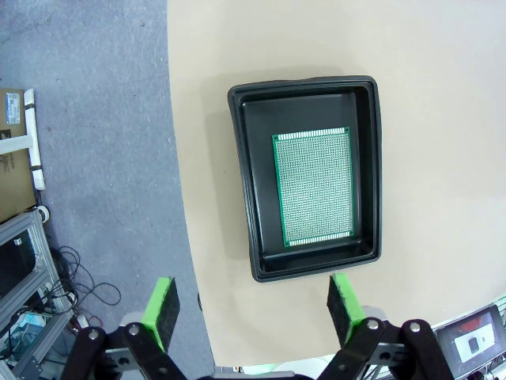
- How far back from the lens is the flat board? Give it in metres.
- 0.289m
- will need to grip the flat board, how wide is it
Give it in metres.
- 0.080m
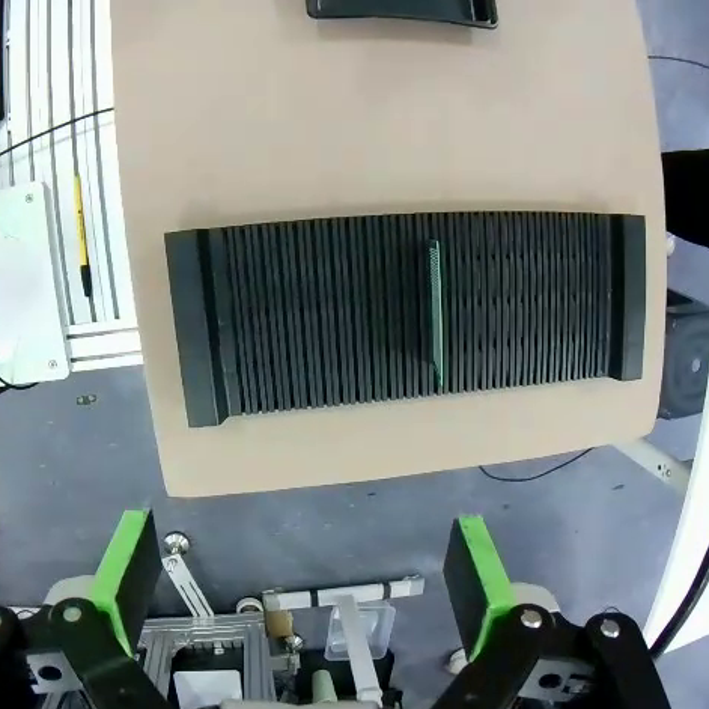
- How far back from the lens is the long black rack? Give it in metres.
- 0.494m
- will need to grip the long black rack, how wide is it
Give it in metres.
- 0.179m
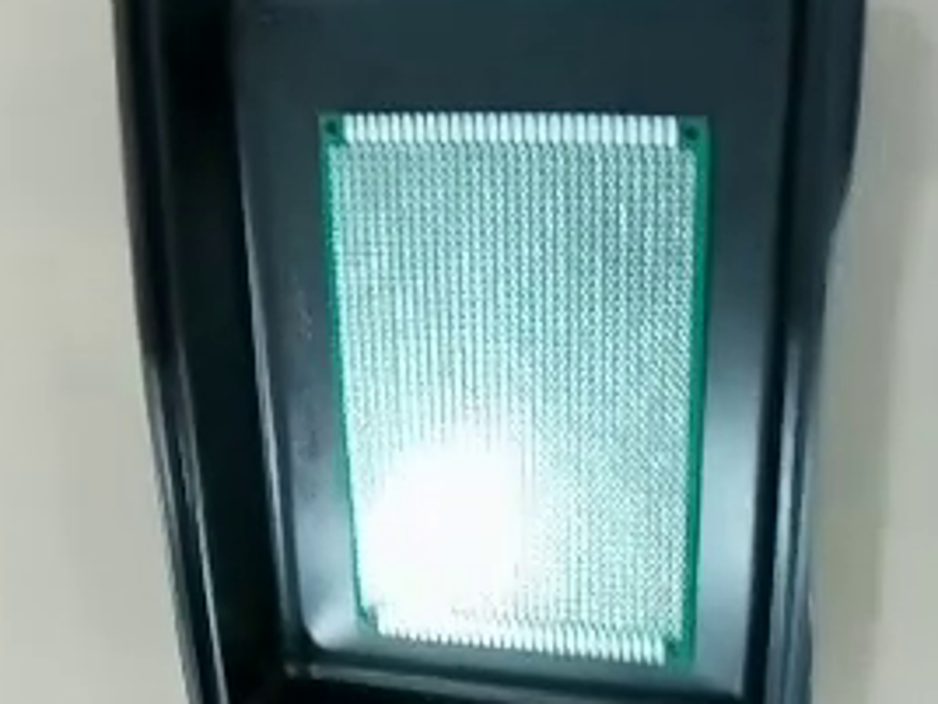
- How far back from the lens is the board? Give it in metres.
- 0.261m
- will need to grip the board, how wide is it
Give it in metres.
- 0.079m
